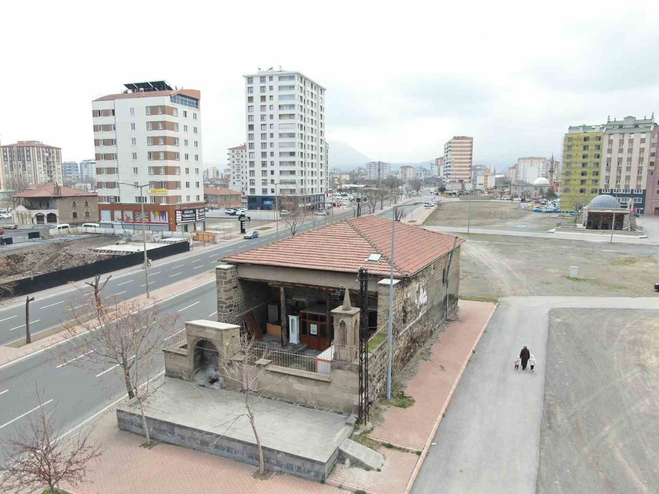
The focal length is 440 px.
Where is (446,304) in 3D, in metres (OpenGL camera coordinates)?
(7.28, -3.58, -27.67)

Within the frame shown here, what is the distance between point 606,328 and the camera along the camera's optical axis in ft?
86.8

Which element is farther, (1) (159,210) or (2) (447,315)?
(1) (159,210)

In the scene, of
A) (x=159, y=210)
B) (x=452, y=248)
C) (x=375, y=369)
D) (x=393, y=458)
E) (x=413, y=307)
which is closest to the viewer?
(x=393, y=458)

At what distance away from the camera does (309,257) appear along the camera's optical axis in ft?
70.5

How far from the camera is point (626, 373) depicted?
20250 mm

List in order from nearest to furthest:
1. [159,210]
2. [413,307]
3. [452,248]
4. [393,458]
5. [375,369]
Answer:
[393,458] → [375,369] → [413,307] → [452,248] → [159,210]

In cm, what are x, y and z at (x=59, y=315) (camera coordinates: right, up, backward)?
(-1864, -474, -3067)

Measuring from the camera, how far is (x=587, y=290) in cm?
3581

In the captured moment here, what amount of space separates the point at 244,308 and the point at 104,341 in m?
7.84

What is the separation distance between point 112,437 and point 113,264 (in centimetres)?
3226

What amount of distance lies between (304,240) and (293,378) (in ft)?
28.6

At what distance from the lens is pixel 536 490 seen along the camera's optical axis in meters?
12.9

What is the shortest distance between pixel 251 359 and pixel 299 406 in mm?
3006

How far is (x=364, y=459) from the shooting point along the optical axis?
13.8m

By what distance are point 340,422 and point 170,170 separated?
5812 centimetres

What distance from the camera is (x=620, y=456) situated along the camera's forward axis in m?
14.4

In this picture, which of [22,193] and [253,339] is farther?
[22,193]

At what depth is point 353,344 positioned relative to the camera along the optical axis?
1596 cm

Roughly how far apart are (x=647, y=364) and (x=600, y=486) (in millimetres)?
11106

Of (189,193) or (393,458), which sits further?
(189,193)

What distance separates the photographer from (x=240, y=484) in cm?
1323

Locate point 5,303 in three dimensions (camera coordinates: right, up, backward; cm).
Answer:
(-2158, -377, -2952)
